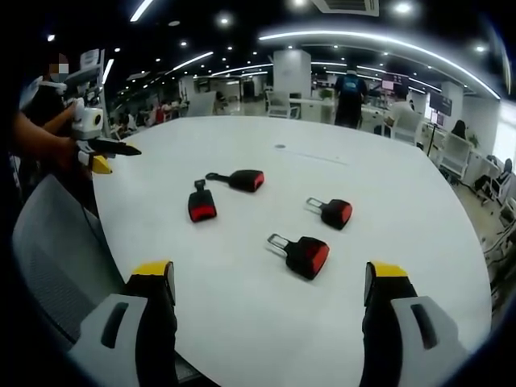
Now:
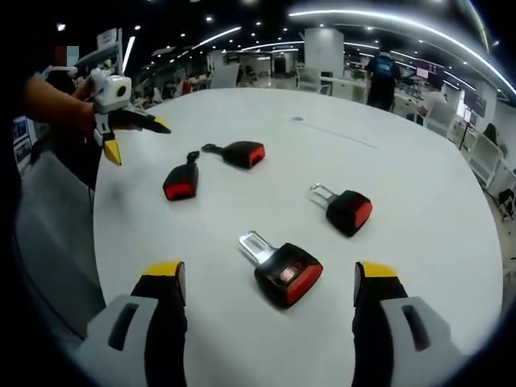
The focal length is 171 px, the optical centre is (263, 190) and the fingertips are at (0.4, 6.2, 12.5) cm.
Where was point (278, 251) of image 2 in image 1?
[299, 242]
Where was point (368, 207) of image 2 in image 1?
[349, 208]
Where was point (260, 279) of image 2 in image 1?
[290, 262]
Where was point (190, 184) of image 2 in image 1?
[212, 206]
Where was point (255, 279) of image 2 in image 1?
[286, 264]
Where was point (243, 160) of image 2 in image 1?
[248, 185]
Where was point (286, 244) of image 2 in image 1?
[302, 238]
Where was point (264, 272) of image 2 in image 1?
[294, 255]
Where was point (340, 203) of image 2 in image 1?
[330, 209]
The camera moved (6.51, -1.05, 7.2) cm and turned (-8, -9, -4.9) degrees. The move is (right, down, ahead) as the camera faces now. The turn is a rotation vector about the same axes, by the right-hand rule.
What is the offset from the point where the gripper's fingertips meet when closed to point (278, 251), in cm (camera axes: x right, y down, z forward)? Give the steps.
Same point in image 1: (299, 242)
Lens distortion: small
Corrected for the turn = (299, 242) rotated by (8, 9, 4.9) degrees = (323, 223)
Parallax in x = 323 - 278 = 45 px
Pixels from centre = 323 - 263 = 60 px
Depth = (focal length * move right - pixels from centre * move ahead) / parallax = (171 * 6.51 - 60 * 7.2) / 45 = (1113.21 - 432) / 45 = 681.21 / 45 = 15.1 cm
Right of the camera: about 1.4 cm
Down from the camera: about 5.7 cm
From the fingertips = (right, down, depth) - fingertips = (1.4, 5.7, 15.1) - (0.4, 6.2, 12.5) = (1.0, -0.5, 2.6) cm
Between the fingers? no
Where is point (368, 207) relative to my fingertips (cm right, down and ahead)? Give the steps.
Same point in image 1: (349, 208)
Lens distortion: too large to triangulate
Depth by eye: about 18.0 cm
Right of the camera: about 12.9 cm
Down from the camera: about 2.1 cm
From the fingertips = (right, down, depth) - fingertips = (12.9, 2.1, 18.0) - (0.4, 6.2, 12.5) = (12.5, -4.1, 5.5) cm
Between the fingers? no
